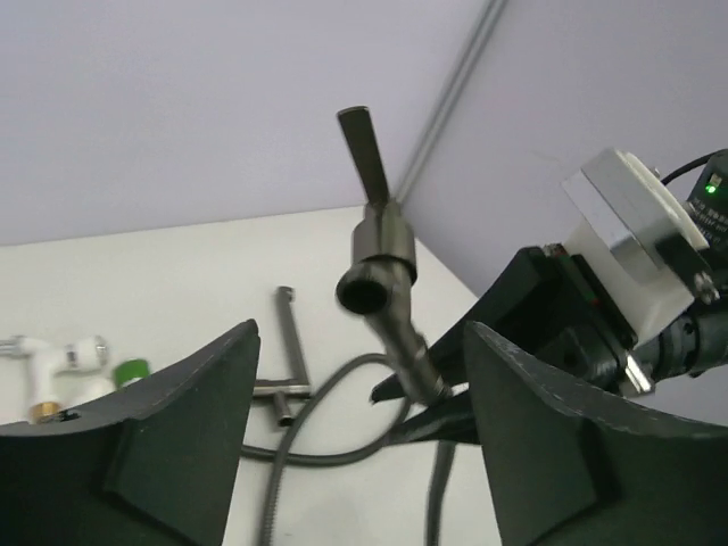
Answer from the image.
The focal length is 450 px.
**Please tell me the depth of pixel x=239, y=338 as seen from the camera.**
Approximately 5.1 in.

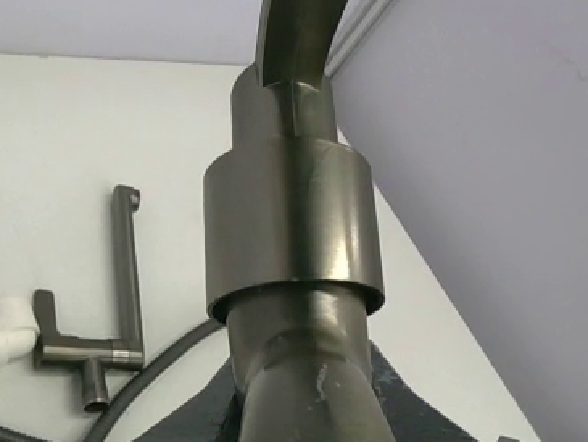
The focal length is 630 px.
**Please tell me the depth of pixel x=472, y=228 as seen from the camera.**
Approximately 34.3 in.

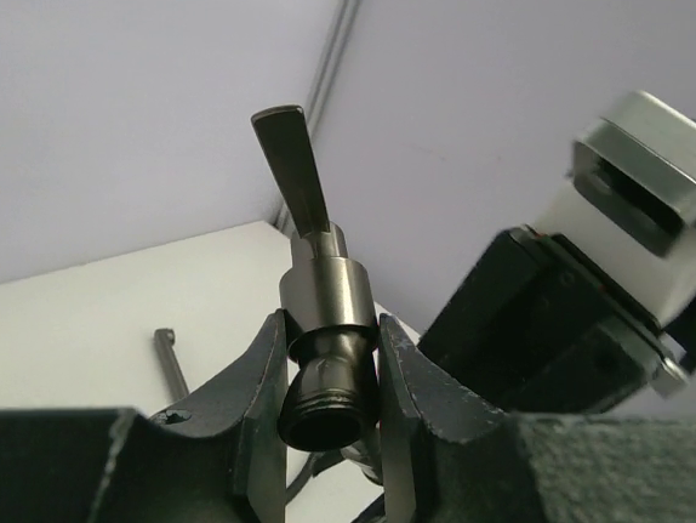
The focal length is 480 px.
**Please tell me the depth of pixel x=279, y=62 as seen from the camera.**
Approximately 31.8 in.

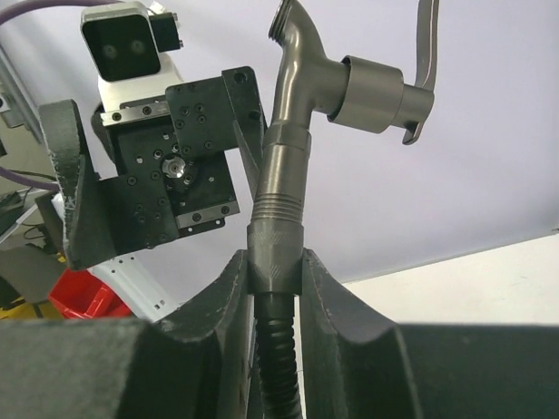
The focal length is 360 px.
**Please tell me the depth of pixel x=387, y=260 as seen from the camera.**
Approximately 33.4 in.

